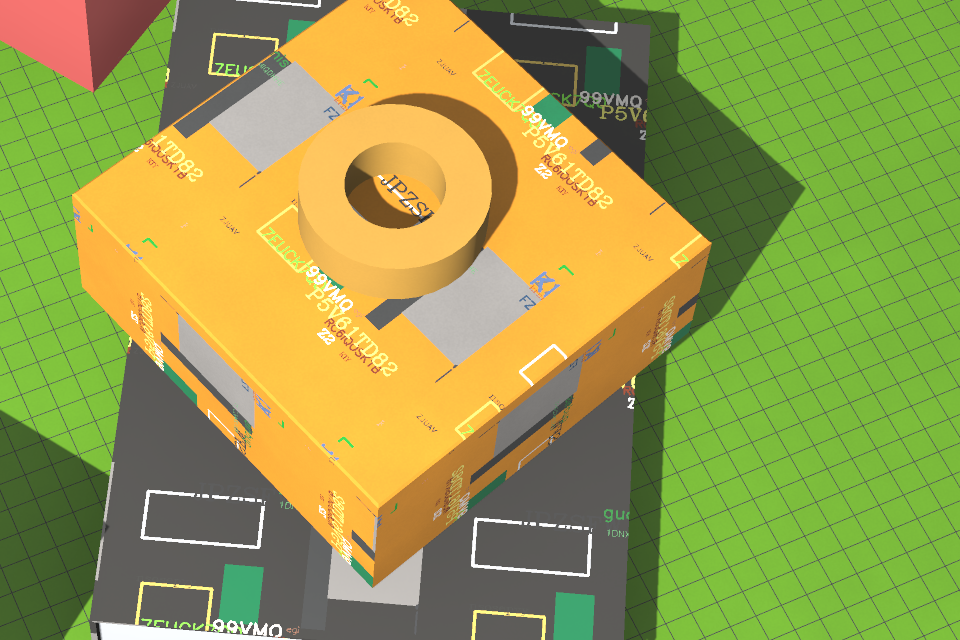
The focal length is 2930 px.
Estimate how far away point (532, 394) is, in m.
0.92
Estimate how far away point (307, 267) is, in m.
0.93
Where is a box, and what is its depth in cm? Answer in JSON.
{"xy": [359, 367], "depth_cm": 90.9}
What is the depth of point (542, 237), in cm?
93.6
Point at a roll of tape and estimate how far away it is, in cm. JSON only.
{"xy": [405, 153], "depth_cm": 93.3}
